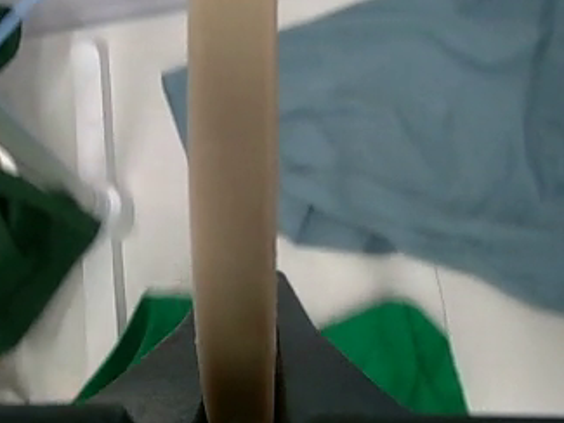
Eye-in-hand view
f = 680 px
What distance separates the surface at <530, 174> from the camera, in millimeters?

About 542 millimeters

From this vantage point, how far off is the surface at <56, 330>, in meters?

About 0.59 meters

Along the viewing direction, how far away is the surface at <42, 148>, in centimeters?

About 49 centimeters

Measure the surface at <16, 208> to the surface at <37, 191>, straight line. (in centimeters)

About 2 centimeters

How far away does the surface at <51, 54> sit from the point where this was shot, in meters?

About 0.69 meters

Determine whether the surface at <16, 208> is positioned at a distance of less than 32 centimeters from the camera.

No

